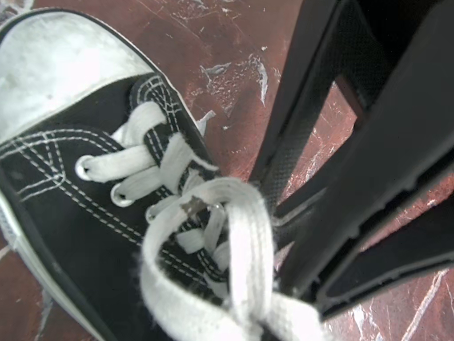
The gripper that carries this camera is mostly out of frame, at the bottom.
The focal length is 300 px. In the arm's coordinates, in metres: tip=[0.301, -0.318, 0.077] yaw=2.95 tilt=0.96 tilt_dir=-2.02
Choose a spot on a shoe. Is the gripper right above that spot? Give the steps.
Shoe: at (123, 221)
Where the gripper would land: (254, 327)
Gap right in the image: about -0.046 m
Gap up in the image: about 0.036 m
Image right, in the arm's axes = (cos(yaw), sin(yaw)) = (cos(2.95), sin(2.95)) = (-0.982, 0.190)
Image up, in the arm's axes = (-sin(yaw), cos(yaw)) = (-0.190, -0.982)
Move = gap right * image right + gap up * image up = -0.046 * (-0.982, 0.190) + 0.036 * (-0.190, -0.982) = (0.038, -0.044) m
Target = tip + move = (0.301, -0.318) + (0.038, -0.044) = (0.339, -0.362) m
Length of the move = sqrt(0.038^2 + (-0.044)^2) = 0.058 m
Lined up (within 0.02 m)? 0.058 >= 0.02, so no
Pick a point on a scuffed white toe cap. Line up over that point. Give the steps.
Scuffed white toe cap: at (58, 54)
Where the gripper would land: (254, 327)
Gap right in the image: about -0.082 m
Gap up in the image: about 0.096 m
Image right, in the arm's axes = (cos(yaw), sin(yaw)) = (cos(2.95), sin(2.95)) = (-0.982, 0.190)
Image up, in the arm's axes = (-sin(yaw), cos(yaw)) = (-0.190, -0.982)
Move = gap right * image right + gap up * image up = -0.082 * (-0.982, 0.190) + 0.096 * (-0.190, -0.982) = (0.062, -0.110) m
Target = tip + move = (0.301, -0.318) + (0.062, -0.110) = (0.363, -0.428) m
Length of the move = sqrt(0.062^2 + (-0.110)^2) = 0.126 m
Lined up before the move (within 0.02 m)? 0.126 >= 0.02, so no
